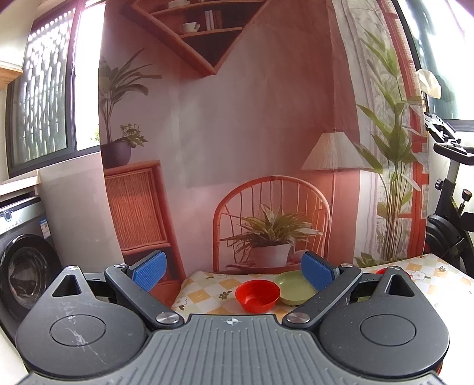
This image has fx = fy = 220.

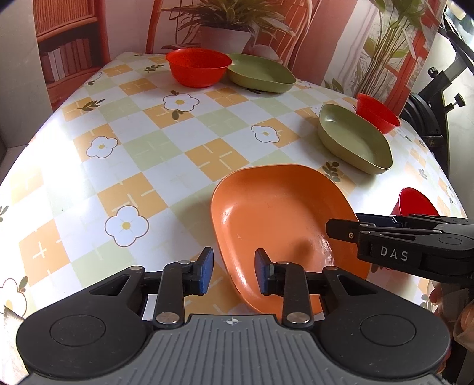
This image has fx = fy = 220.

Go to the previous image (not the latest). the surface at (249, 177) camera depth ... 68.8 cm.
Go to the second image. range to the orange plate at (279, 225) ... 20.6 cm.
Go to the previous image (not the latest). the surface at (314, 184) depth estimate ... 70.1 cm.
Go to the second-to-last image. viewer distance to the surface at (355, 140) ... 66.0 cm.
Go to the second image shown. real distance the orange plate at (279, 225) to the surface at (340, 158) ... 18.0 cm.
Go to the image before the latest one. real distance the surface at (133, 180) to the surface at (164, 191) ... 11.6 cm.
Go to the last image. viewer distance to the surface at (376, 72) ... 55.8 cm.
